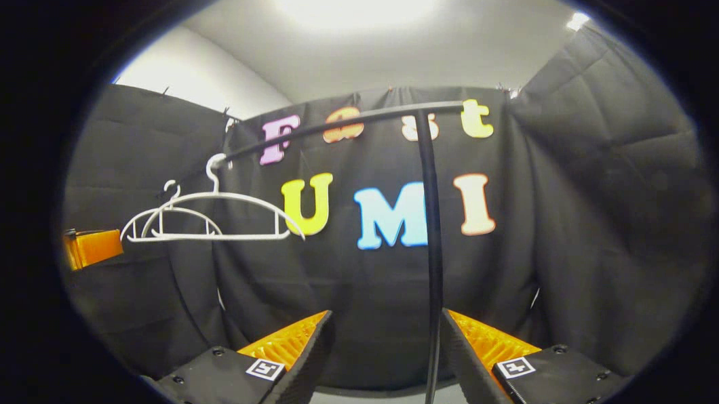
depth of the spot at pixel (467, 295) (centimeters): 75.2
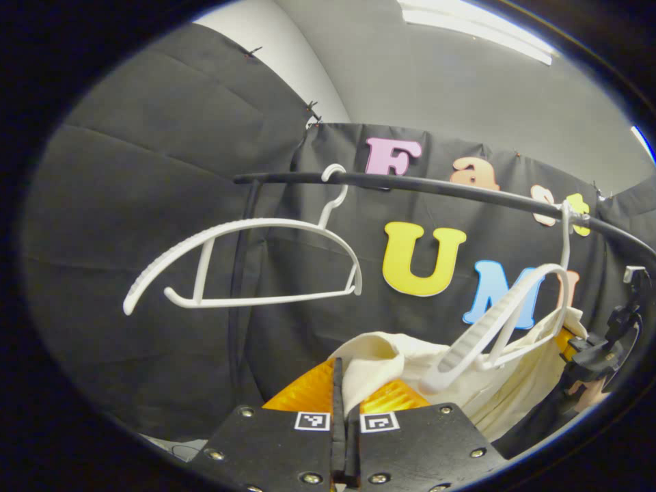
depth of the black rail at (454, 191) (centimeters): 20.8
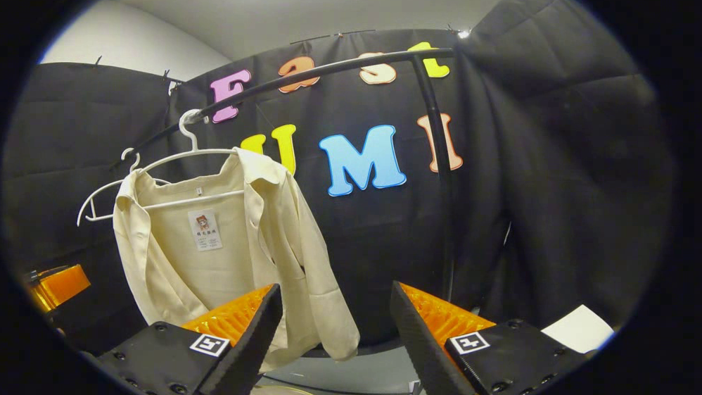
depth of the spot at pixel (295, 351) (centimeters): 49.4
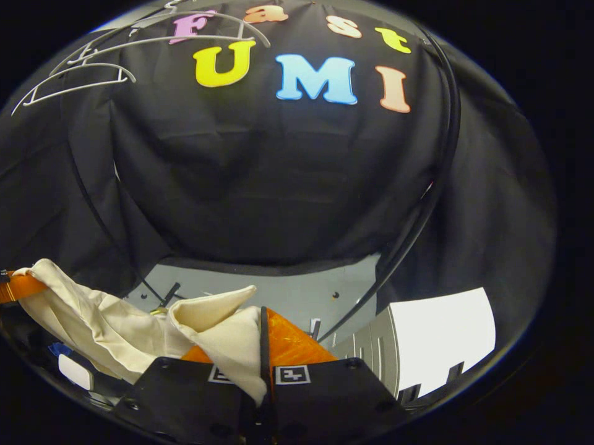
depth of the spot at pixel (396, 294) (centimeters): 100.1
